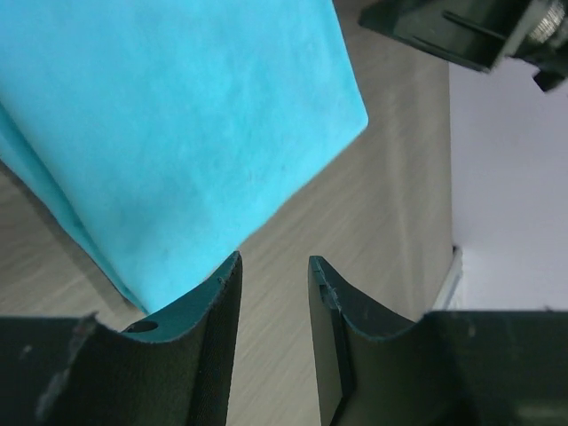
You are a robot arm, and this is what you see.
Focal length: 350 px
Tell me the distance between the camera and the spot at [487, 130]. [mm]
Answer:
Looking through the camera, the spot at [487, 130] is about 660 millimeters away.
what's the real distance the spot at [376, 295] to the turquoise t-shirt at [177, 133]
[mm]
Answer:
A string stretched from the spot at [376, 295] to the turquoise t-shirt at [177, 133] would measure 359 millimeters.
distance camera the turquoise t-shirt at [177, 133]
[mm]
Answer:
The distance from the camera to the turquoise t-shirt at [177, 133] is 182 millimeters.
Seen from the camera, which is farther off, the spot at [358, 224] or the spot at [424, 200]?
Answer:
Between the spot at [424, 200] and the spot at [358, 224], the one that lies farther from the camera is the spot at [424, 200].
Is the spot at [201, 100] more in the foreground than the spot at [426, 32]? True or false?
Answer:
True.
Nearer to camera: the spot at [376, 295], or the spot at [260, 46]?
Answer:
In the depth comparison of the spot at [376, 295] and the spot at [260, 46], the closer one is the spot at [260, 46].
